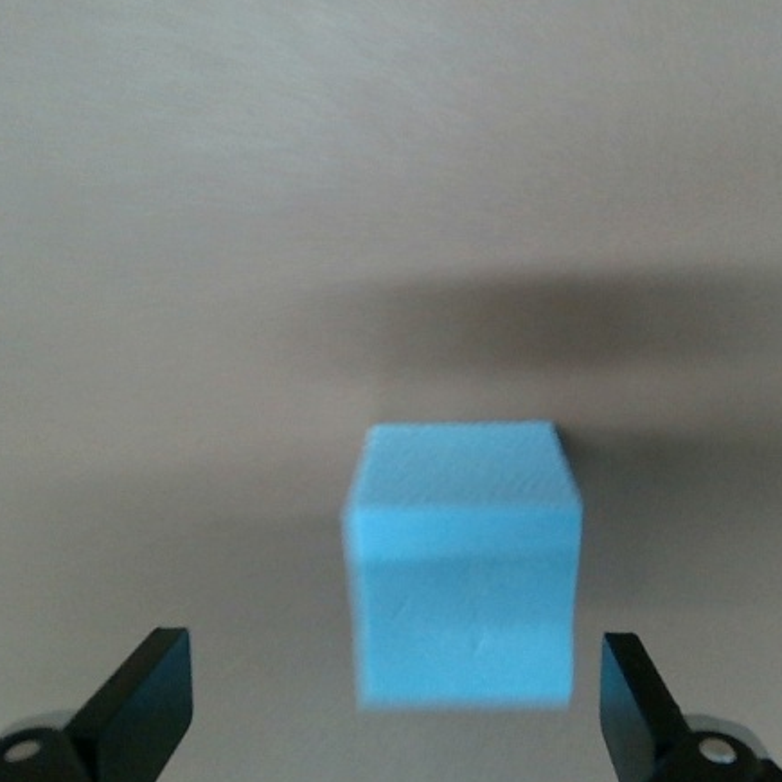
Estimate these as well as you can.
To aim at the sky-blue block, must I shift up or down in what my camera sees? Up.
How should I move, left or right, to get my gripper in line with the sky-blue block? Right.
